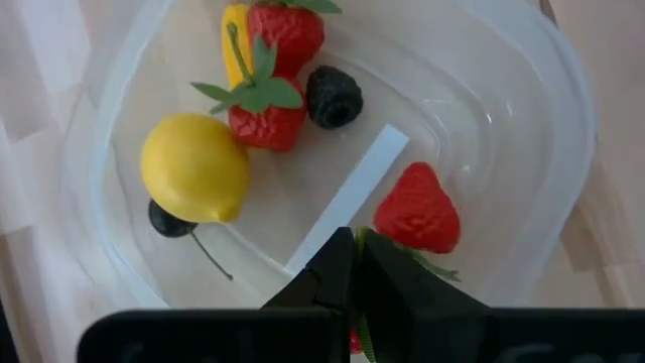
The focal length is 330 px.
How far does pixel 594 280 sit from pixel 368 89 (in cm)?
12.0

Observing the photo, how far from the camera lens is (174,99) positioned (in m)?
0.177

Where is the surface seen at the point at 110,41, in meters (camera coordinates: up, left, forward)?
(0.083, 0.125, 0.187)

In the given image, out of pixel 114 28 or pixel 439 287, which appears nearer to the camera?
pixel 439 287

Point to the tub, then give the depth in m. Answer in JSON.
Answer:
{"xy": [524, 120], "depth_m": 0.131}

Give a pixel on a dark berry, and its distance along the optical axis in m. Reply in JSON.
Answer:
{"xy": [335, 96], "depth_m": 0.128}

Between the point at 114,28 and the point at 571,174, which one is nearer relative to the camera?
the point at 571,174

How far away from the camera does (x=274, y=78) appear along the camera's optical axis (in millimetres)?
122

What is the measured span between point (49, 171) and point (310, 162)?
0.583 ft

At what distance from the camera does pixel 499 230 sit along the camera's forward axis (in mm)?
136

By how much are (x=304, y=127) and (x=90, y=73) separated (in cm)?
14.2

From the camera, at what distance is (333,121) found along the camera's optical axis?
0.438 ft

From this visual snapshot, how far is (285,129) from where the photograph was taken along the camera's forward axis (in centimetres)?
12.4

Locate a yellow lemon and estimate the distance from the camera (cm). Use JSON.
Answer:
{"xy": [195, 167], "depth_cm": 12.3}

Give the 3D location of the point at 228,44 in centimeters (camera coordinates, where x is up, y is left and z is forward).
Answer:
(5.8, 4.0, 13.4)

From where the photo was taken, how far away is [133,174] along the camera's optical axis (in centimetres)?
18.8

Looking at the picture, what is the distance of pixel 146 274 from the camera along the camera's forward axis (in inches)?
7.47

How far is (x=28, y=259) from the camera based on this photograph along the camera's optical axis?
217 mm

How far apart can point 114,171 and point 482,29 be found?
20.7 centimetres

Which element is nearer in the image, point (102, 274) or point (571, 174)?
point (571, 174)
